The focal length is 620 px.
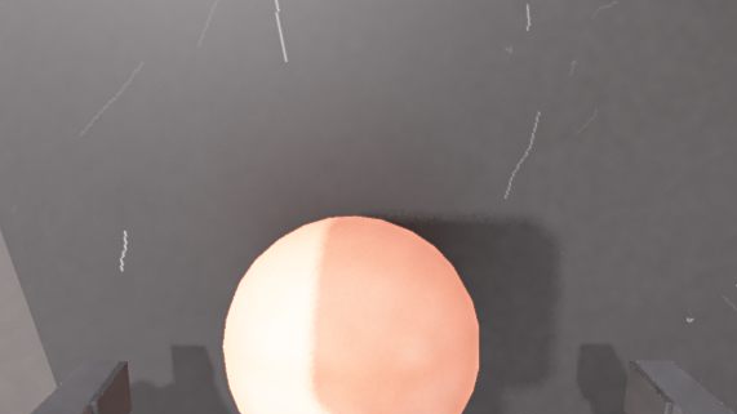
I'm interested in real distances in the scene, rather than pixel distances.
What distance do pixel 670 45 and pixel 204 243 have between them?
0.419ft

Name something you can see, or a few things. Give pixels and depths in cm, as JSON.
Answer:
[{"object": "ball", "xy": [351, 337], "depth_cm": 11.3}]

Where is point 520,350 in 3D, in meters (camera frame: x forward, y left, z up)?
(0.177, -0.043, -0.041)

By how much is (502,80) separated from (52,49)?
0.356 ft

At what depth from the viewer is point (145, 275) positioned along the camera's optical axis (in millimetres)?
162

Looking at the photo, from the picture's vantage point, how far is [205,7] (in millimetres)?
144

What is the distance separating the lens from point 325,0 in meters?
0.15

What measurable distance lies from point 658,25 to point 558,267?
0.07 metres

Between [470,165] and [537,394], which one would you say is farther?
[537,394]

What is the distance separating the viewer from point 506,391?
0.18 metres

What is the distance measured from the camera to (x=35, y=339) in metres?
0.17

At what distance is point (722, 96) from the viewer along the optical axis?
161 millimetres

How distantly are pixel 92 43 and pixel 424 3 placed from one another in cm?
7.9

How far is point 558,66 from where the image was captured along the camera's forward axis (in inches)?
6.11

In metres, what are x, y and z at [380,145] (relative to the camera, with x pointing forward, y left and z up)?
(0.157, -0.003, 0.016)

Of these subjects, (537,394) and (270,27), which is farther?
(537,394)

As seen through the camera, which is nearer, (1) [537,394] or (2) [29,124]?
(2) [29,124]

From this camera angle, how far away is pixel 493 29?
0.15m
